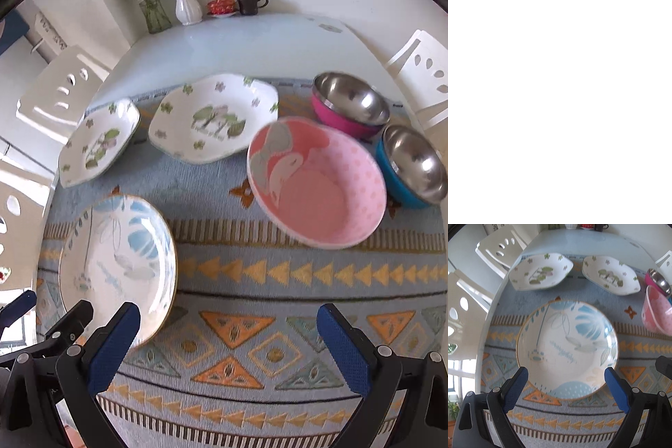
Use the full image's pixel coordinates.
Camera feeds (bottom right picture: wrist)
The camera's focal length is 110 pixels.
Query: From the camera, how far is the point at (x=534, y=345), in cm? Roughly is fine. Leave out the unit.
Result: 22
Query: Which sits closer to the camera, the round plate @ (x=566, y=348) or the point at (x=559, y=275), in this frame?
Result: round plate @ (x=566, y=348)
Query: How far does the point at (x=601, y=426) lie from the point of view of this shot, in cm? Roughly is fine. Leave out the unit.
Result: 16
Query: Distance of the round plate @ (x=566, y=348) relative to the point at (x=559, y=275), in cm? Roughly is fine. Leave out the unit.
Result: 21
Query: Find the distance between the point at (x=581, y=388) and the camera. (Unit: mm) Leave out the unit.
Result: 176
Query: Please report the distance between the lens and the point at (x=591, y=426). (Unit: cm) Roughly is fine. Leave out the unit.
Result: 16
